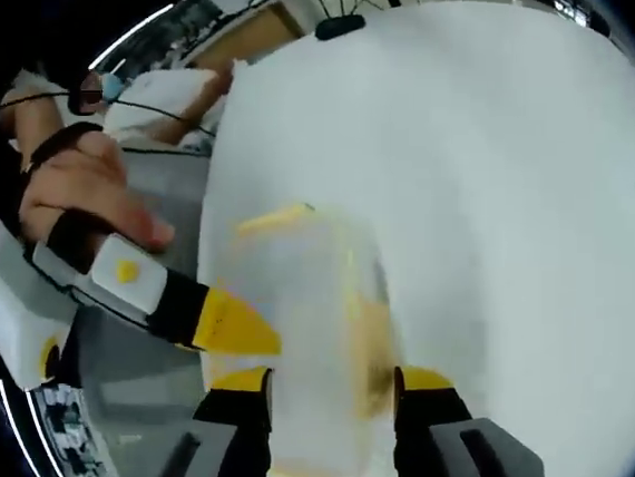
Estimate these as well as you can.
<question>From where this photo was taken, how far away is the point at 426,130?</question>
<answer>The point at 426,130 has a depth from the camera of 20 cm.</answer>
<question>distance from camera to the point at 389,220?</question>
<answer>From the viewpoint of this photo, the point at 389,220 is 19 cm away.</answer>
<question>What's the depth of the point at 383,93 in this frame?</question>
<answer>Looking through the camera, the point at 383,93 is about 23 cm away.</answer>
